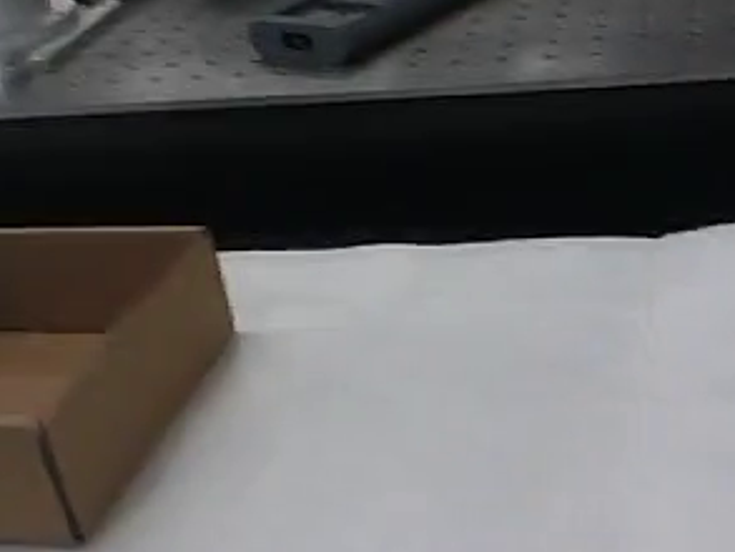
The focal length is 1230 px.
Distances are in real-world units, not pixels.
What's the length of the vector from the point at (161, 548) to the point at (548, 483)?
Answer:
12.8 centimeters
For the log: distance between the point at (344, 337) and the point at (154, 239)?
Answer:
9.3 centimeters
Which one is closer to the lens, the point at (161, 548) or the point at (472, 91), in this image?
Answer:
the point at (161, 548)
From the camera's viewpoint, is the point at (548, 483) closer in than the point at (154, 239)? Write 1 for yes and 0 for no.
Answer:
1
Tell me the distance between the camera and the point at (344, 337).
Answer:
51.1 centimeters
I need to know if the point at (555, 89) is closer than 200 centimeters to the camera. Write 1 for yes and 0 for no.
Answer:
1
How much distance separates the camera from the point at (194, 302)?
Answer:
52.0 centimeters
